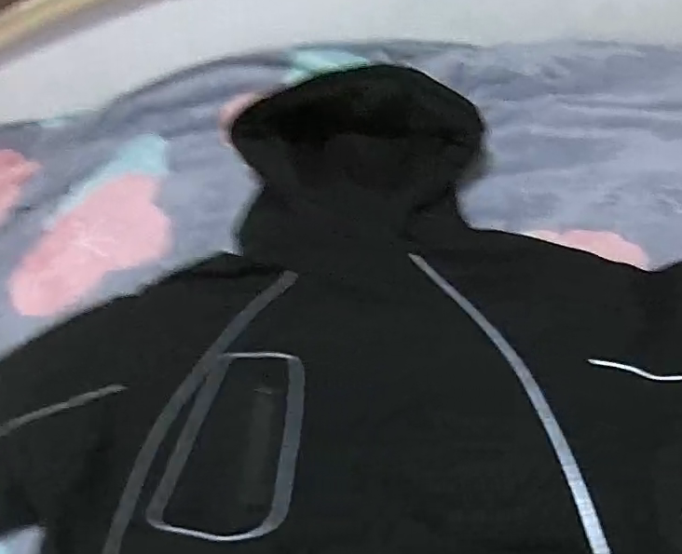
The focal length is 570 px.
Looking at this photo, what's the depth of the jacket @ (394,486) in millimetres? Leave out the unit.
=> 359
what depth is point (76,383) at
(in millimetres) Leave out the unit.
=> 454
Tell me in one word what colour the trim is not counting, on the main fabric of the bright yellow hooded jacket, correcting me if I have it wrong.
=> Black
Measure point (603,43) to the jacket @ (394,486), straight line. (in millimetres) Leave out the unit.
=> 691
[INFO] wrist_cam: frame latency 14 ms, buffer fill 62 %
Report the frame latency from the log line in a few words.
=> 14 ms
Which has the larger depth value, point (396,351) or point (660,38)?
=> point (660,38)
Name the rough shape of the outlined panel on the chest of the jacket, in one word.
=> Rectangular
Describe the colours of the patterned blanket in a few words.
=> Greyish blue with pink and teal
